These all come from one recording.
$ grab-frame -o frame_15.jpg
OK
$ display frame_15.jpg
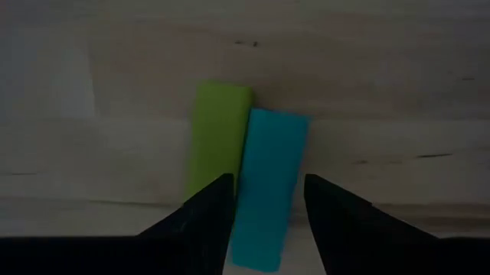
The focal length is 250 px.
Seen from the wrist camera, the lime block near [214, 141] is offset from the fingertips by 25 millimetres to the left.
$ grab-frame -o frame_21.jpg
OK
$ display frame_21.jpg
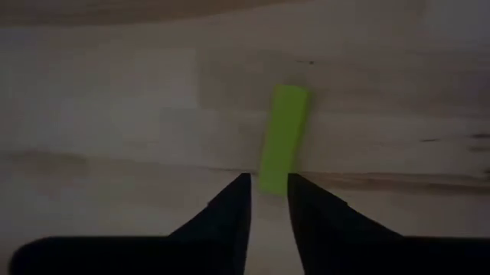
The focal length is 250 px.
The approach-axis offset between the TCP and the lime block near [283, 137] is 67 millimetres.
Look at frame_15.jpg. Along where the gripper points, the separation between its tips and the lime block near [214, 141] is 9 millimetres.
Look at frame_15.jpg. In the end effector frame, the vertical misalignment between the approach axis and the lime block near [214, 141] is 15 millimetres up.
